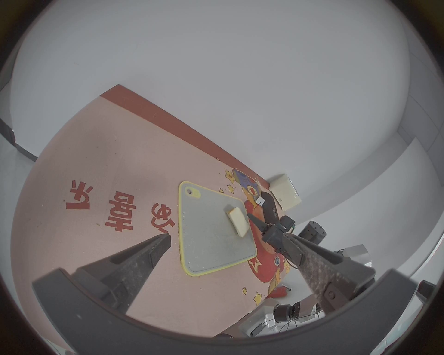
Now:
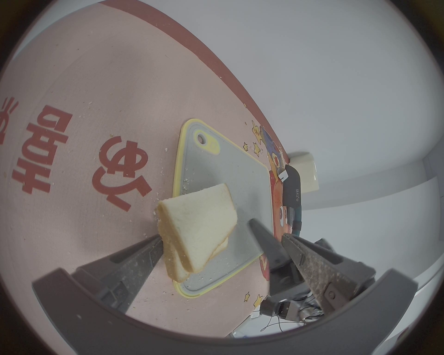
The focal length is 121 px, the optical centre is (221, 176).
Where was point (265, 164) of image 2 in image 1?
[239, 198]
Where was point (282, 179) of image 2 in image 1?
[260, 203]
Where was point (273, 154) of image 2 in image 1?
[249, 187]
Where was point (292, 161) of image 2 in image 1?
[272, 184]
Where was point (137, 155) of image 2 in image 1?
[166, 210]
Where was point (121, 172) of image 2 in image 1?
[162, 218]
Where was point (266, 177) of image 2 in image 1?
[242, 207]
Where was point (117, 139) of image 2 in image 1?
[157, 204]
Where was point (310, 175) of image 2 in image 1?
[290, 192]
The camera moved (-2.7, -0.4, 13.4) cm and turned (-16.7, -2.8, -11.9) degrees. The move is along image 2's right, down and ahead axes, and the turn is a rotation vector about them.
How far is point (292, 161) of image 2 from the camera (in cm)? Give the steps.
In image 1: (272, 184)
Lens distortion: too large to triangulate
Depth ≈ 67.2 cm
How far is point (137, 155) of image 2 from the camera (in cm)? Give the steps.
In image 1: (166, 210)
Lens distortion: too large to triangulate
Depth ≈ 8.4 cm
